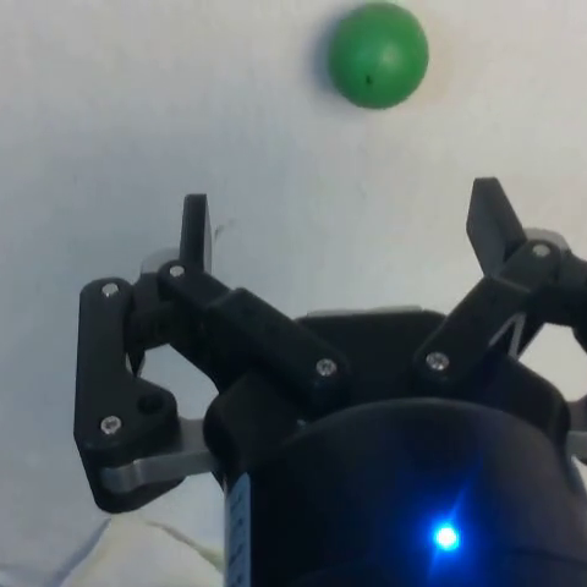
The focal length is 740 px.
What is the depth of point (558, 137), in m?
0.370
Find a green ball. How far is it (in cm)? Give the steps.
Position in the image: (379, 55)
Edge pixels: (325, 56), (428, 56)
Span in pixels = 428 - 325 = 103 px
Real span ~ 4.4 cm
Distance = focal length * real span / span in pixels = 740 * 4.4 / 103 = 31.6 cm
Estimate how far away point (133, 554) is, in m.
0.606
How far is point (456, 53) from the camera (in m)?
0.347
